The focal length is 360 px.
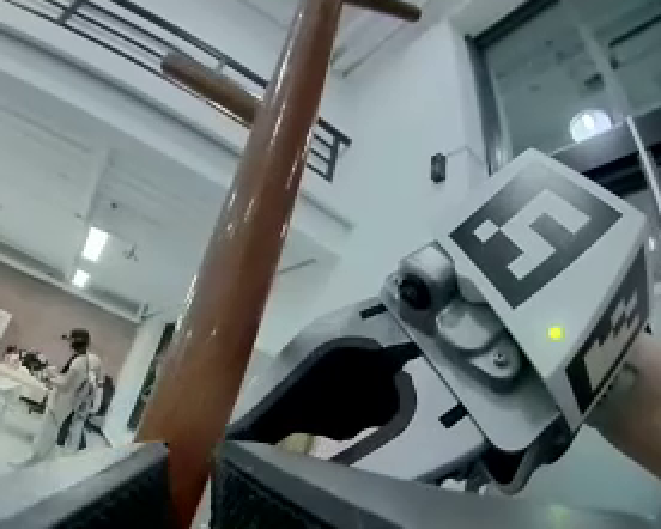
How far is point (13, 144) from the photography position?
8.172ft

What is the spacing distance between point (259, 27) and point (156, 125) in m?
2.195

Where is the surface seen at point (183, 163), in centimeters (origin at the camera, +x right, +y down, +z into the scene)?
(-94.7, -69.2, 223.0)

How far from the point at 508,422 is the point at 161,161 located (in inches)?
99.92

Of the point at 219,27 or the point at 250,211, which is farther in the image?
the point at 219,27

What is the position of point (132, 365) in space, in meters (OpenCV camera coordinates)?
(-3.282, 1.793, 5.418)

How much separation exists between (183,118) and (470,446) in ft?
8.364

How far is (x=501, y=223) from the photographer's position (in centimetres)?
18.3

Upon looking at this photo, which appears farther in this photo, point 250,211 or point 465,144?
point 465,144

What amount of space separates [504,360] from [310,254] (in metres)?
2.954

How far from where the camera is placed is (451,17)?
3.313 meters

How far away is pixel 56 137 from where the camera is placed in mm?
2408

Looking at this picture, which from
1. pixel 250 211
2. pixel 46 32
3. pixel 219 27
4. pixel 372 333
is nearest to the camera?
pixel 250 211

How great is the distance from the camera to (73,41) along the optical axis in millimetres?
1764

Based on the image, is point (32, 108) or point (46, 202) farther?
point (46, 202)

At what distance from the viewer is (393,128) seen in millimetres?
3243

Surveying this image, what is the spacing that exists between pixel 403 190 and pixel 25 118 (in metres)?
3.182

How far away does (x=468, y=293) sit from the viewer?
0.180m

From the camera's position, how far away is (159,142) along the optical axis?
213.6 cm

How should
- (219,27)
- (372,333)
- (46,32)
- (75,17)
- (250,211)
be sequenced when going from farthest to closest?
(219,27) → (75,17) → (46,32) → (372,333) → (250,211)

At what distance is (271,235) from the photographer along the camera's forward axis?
0.154 m

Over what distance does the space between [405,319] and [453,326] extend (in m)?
0.028

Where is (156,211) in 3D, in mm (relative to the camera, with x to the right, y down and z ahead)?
(-1721, -556, 3345)
